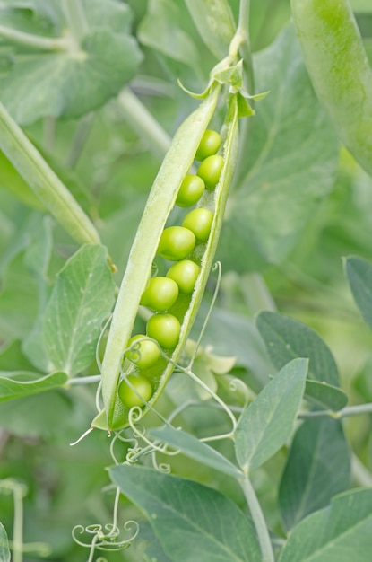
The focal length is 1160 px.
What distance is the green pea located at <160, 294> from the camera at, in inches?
10.6
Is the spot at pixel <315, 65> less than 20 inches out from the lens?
yep
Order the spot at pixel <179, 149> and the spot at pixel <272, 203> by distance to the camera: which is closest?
spot at pixel <179, 149>
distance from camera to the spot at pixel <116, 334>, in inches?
10.3
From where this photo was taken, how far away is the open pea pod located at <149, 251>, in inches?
10.5
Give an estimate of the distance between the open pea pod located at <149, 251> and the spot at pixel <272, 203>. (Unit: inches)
5.5
